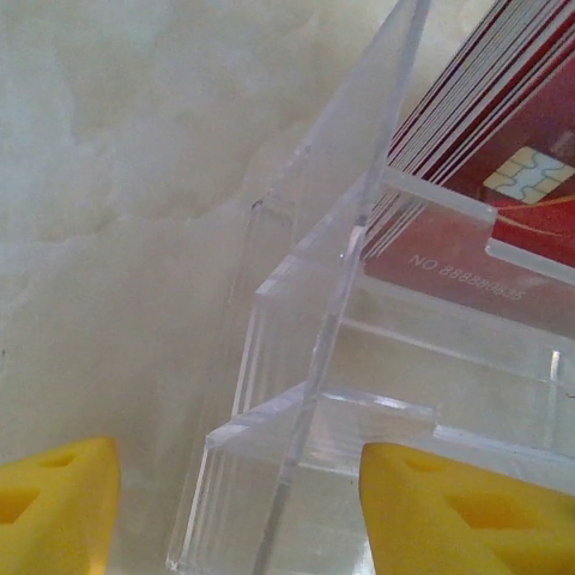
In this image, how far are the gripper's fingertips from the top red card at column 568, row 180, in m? 0.076
